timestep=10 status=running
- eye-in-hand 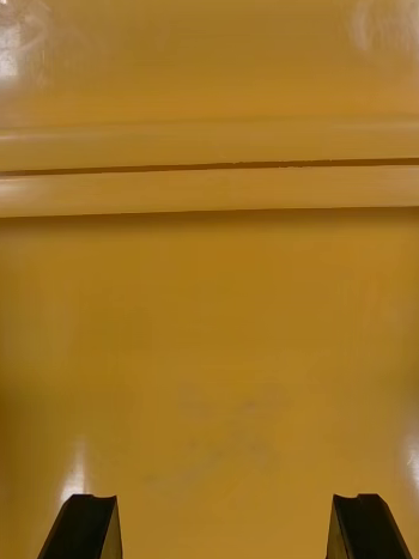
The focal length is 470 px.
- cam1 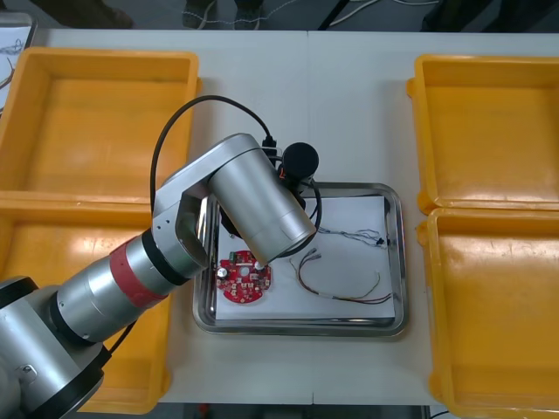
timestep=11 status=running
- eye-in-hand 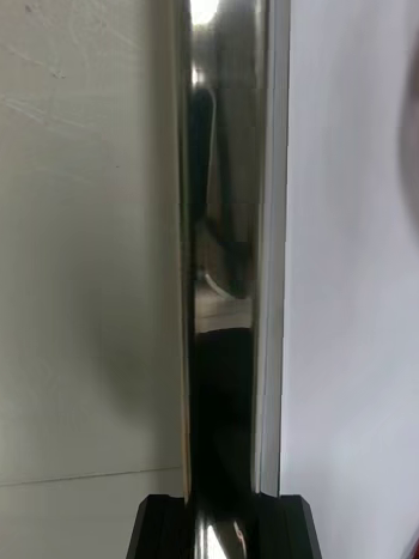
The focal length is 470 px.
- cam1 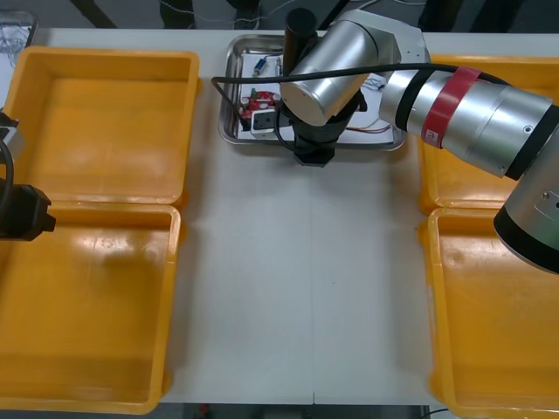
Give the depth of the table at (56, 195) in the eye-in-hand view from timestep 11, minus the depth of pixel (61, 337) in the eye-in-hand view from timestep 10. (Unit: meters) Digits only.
-0.157

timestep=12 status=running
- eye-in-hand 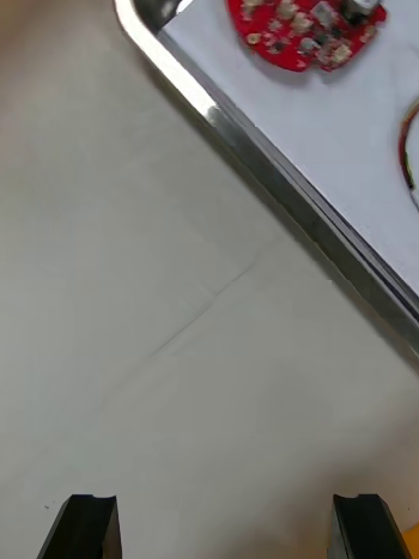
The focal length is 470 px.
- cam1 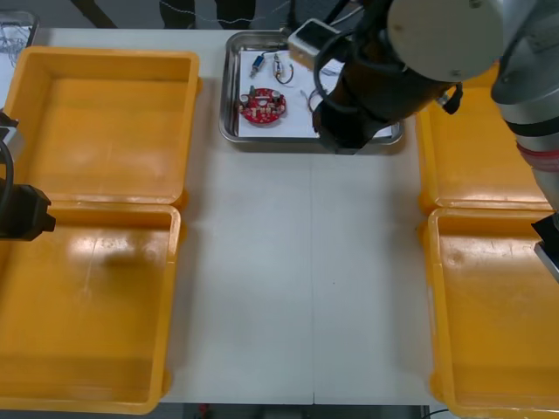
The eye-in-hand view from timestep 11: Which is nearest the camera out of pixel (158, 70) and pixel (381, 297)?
pixel (158, 70)

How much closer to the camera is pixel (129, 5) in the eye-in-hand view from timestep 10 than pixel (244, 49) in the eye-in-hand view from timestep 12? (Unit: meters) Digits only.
0.060

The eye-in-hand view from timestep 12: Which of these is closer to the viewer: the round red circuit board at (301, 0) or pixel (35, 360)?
round red circuit board at (301, 0)

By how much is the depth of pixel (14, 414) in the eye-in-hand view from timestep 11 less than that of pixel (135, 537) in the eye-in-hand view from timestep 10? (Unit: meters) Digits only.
0.171

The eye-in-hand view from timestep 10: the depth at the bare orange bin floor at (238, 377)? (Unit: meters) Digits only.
0.261

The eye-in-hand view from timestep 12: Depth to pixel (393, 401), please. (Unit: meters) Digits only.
0.302

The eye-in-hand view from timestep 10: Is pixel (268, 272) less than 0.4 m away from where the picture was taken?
yes

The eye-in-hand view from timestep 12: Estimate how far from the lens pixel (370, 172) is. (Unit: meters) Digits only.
0.284

